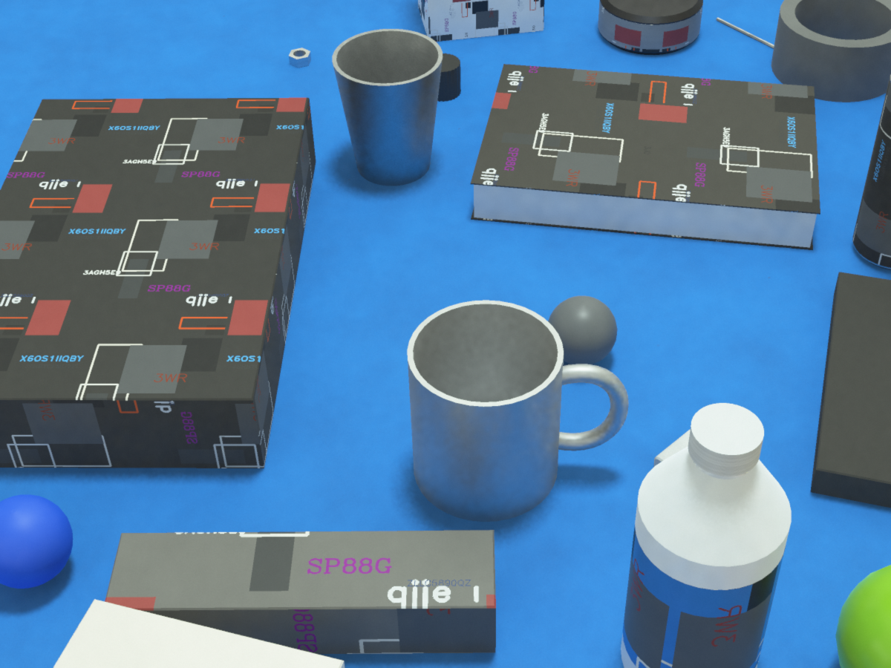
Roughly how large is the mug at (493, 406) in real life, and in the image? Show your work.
Real size ~ 11.5 cm
Endpoints: (418, 325), (556, 475)
Apparent size = sqrt((556 - 418)**2 + (475 - 325)**2) = 204 px
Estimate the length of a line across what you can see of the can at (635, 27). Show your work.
Real size ~ 8.2 cm
Endpoints: (598, 27), (699, 27)
Apparent size = 699 - 598 = 101 px
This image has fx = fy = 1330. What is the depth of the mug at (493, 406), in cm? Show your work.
Distance = focal length * real size / apparent size = 1330 * 11.5 / 204 = 75.0 cm
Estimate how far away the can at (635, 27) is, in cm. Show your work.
Distance = focal length * real size / apparent size = 1330 * 8.2 / 101 = 108.0 cm
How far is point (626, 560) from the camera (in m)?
0.706
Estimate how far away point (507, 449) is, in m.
0.691
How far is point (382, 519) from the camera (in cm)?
73.0
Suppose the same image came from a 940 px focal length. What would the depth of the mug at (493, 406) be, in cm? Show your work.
Distance = focal length * real size / apparent size = 940 * 11.5 / 204 = 53.0 cm
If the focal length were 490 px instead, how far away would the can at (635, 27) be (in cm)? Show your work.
Distance = focal length * real size / apparent size = 490 * 8.2 / 101 = 39.8 cm
